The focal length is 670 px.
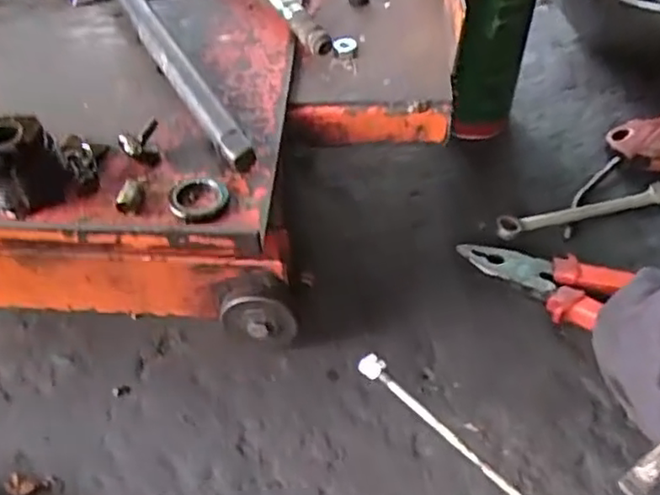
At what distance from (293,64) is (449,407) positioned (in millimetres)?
227

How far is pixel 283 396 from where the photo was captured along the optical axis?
0.423 metres

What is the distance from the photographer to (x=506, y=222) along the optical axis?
1.646 feet

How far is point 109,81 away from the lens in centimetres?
38.1

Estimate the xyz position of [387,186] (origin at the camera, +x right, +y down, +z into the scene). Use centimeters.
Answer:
(4.8, -5.1, 57.7)

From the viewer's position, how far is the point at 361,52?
39.4 centimetres

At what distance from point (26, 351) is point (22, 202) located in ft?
0.650

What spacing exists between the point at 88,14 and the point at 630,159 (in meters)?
0.422

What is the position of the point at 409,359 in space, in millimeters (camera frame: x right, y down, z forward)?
(53, 75, 445)

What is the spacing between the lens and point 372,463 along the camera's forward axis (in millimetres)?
394

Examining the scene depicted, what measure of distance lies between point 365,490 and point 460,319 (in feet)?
0.467

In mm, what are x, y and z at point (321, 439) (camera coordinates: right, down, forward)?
(-5, 117, 403)

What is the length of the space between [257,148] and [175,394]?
18.4cm

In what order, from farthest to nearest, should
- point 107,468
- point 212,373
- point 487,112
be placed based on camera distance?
point 487,112 → point 212,373 → point 107,468

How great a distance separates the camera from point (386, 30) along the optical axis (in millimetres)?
412

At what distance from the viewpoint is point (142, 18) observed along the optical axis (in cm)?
39.4

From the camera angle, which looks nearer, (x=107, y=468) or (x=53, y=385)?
(x=107, y=468)

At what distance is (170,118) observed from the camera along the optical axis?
0.350 metres

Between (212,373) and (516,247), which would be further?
(516,247)

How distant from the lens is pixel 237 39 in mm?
405

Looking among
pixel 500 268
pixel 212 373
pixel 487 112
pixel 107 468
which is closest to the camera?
pixel 107 468

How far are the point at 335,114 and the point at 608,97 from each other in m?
0.386

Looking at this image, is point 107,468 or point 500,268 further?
point 500,268
